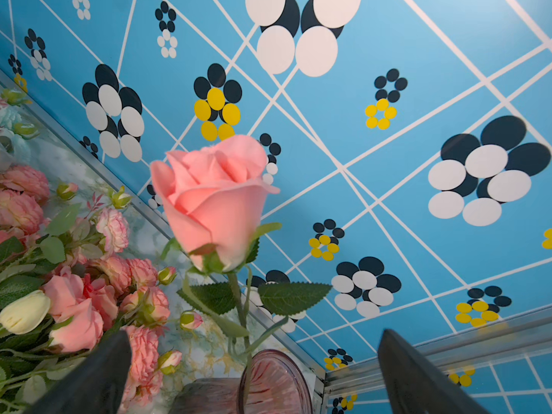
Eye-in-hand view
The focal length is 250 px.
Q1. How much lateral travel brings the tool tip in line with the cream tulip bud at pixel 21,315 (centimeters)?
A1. About 25.4 centimeters left.

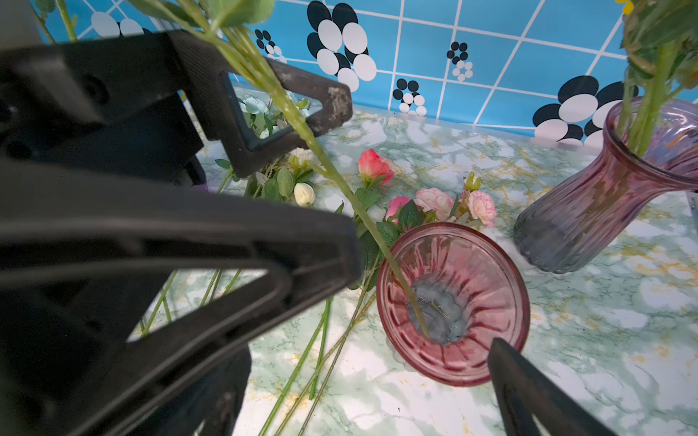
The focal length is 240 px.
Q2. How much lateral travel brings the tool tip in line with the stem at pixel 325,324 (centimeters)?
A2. About 5.6 centimeters left.

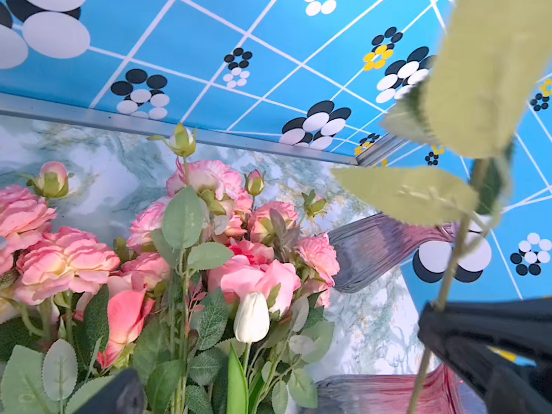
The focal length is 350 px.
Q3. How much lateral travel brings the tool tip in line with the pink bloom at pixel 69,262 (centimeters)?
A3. About 19.4 centimeters left.

